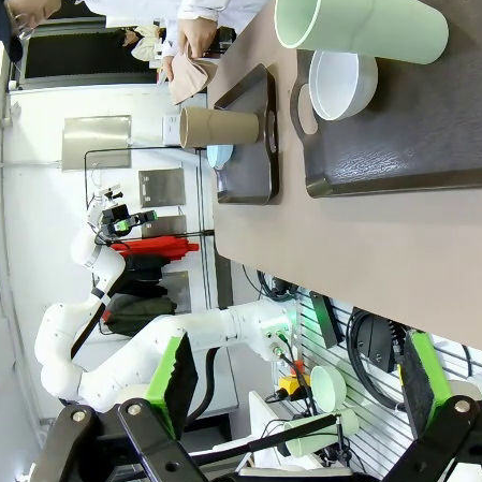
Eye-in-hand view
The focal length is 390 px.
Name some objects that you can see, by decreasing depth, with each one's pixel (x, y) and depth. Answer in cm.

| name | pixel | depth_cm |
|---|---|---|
| red cloth | [173, 248] | 424.4 |
| light blue bowl | [218, 156] | 93.8 |
| dark brown tray | [251, 174] | 86.9 |
| white bowl | [329, 386] | 84.5 |
| light green cup | [302, 447] | 75.8 |
| tan cup | [199, 127] | 71.5 |
| white bowl | [341, 85] | 48.8 |

